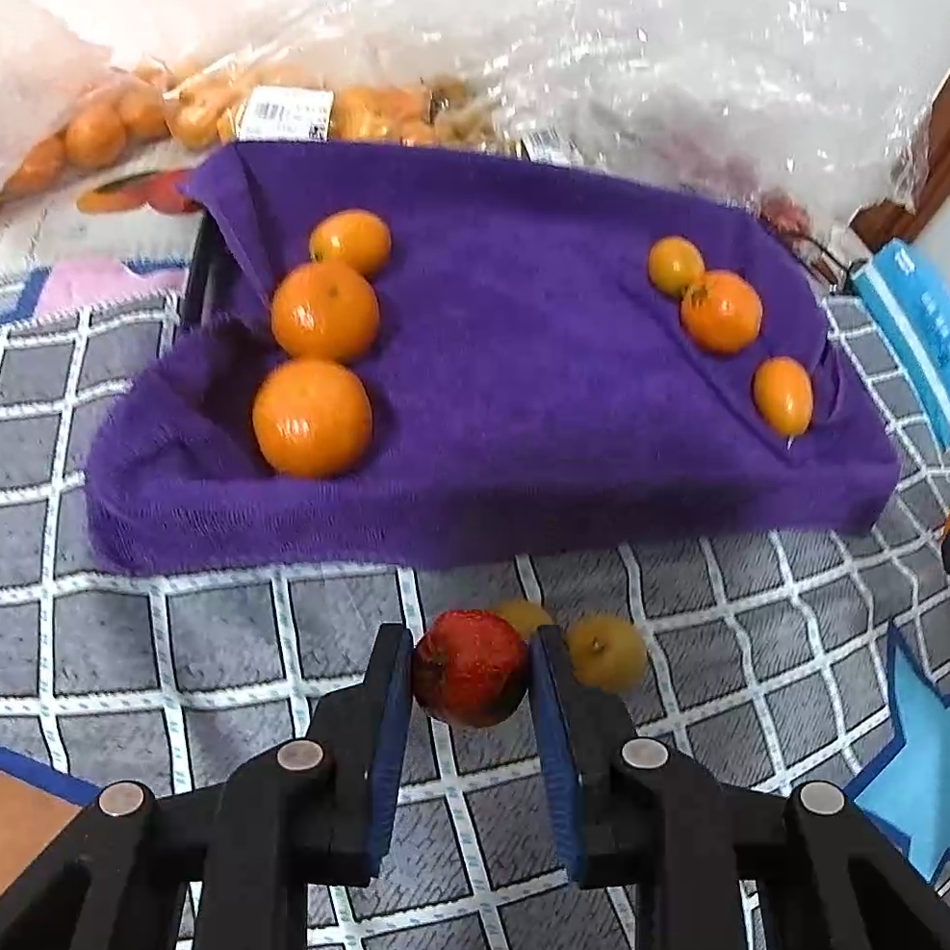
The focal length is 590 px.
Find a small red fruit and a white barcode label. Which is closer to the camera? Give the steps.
Small red fruit: pixel (470, 659), depth ≈ 10.6 cm
White barcode label: pixel (277, 113), depth ≈ 27.6 cm
Comparison: 10.6 < 27.6
Closer to the camera: small red fruit
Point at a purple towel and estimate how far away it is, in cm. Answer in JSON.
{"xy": [545, 403], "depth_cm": 24.3}
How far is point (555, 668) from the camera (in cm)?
9.9
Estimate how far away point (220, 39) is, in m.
0.253
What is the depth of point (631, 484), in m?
0.194
